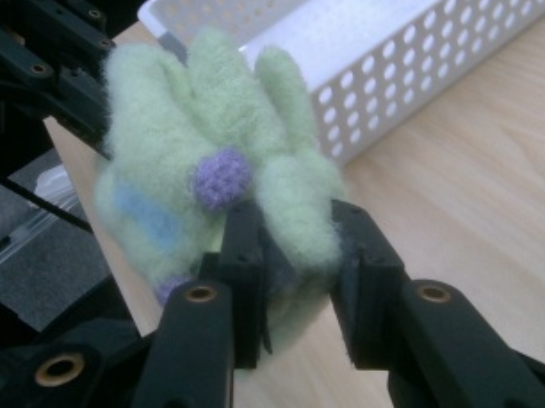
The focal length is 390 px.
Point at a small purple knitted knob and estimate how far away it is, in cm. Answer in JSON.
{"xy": [223, 179], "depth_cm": 8.4}
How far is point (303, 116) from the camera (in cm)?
10.9
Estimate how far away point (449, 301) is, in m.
0.07
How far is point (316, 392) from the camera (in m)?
0.19
